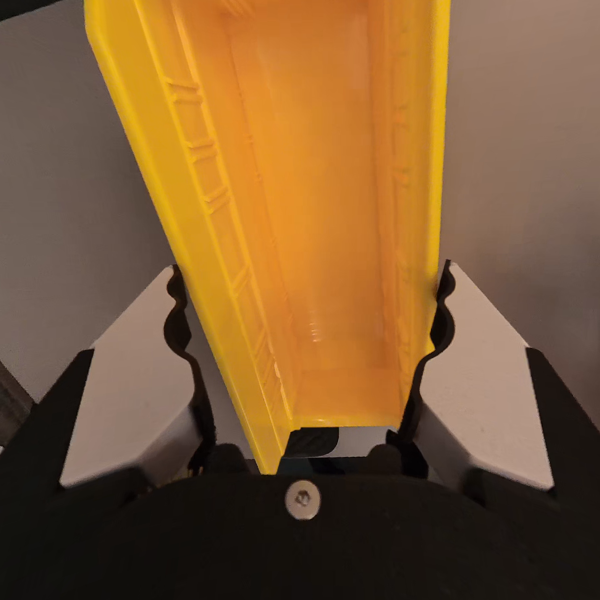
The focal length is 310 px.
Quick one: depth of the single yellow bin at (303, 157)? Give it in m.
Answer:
0.196m
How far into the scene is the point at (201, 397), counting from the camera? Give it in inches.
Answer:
2.9in
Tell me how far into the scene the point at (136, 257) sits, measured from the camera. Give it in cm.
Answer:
34.3cm
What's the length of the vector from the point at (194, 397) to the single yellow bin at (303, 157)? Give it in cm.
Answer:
17.1cm
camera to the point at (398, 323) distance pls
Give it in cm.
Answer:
18.8cm
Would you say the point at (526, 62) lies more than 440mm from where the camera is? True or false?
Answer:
False
